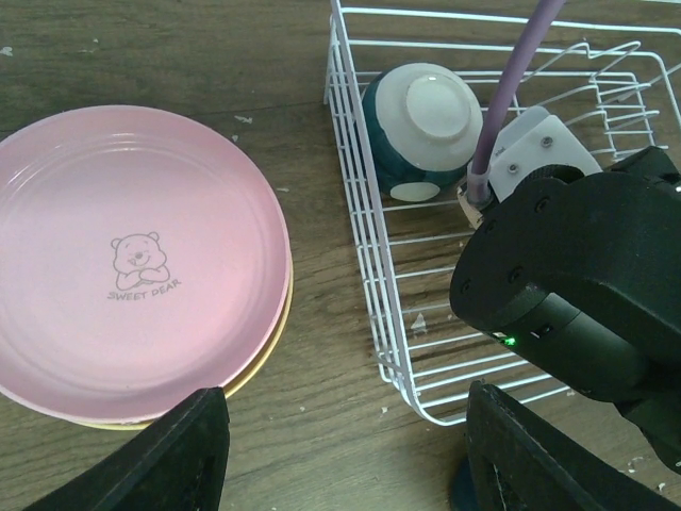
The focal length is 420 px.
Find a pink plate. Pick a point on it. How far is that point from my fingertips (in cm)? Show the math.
Where the fingertips would meet: at (347, 411), depth ≈ 9.5 cm
Pink plate: at (145, 252), depth ≈ 28.2 cm
Ahead = object depth - fingertip depth = 28.2 - 9.5 = 18.7 cm
Right of the fingertips ≈ -13.6 cm
Down from the fingertips ≈ -3.9 cm
Distance = √(ahead² + right² + down²) = √(18.7² + (-13.6)² + (-3.9)²) = 23.4 cm
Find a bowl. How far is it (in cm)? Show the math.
Position in the image: (421, 111)
Edge pixels: (413, 64), (438, 193)
Size in the image = √((438 - 413)² + (193 - 64)²) = 131 px
Real size ≈ 10.4 cm
Depth = focal length · real size / size in the image = 420 · 10.4 / 131 = 33.3 cm
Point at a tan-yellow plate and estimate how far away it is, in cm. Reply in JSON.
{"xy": [251, 369], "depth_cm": 28.4}
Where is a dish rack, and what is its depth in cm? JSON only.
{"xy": [594, 84], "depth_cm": 48.4}
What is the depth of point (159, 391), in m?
0.27
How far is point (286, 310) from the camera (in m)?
0.30
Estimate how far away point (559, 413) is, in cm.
38.7
